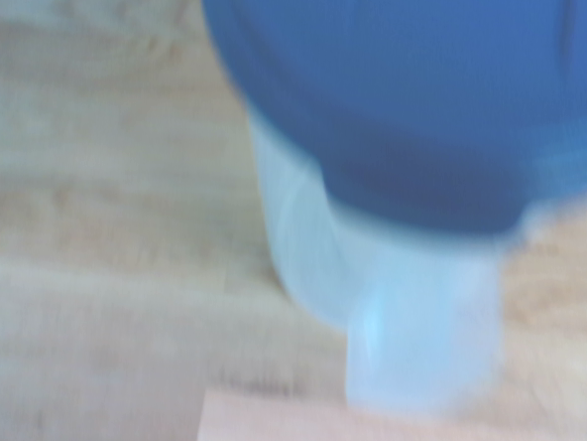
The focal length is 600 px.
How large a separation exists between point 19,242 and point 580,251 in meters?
0.291

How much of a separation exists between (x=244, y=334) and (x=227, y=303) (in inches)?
0.70

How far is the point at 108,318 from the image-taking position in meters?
0.299

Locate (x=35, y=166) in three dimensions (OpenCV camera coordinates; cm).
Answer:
(-14.0, -2.9, 32.7)

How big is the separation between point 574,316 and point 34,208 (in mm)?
283

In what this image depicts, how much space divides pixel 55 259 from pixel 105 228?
1.14 inches

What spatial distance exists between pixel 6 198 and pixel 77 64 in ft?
0.289

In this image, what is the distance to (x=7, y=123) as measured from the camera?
1.102ft

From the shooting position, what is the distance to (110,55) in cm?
35.2

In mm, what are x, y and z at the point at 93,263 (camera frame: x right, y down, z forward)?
(-102, 22, 309)

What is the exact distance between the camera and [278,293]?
12.01 inches

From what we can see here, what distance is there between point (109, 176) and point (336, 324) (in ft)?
0.476

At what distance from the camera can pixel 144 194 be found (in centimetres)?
32.3

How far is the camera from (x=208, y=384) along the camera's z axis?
28.8 centimetres

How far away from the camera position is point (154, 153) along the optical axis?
1.086 feet

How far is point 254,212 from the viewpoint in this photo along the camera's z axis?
32.0 centimetres

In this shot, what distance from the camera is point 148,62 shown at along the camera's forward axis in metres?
0.351

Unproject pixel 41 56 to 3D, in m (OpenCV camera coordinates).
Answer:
(-0.146, -0.095, 0.351)
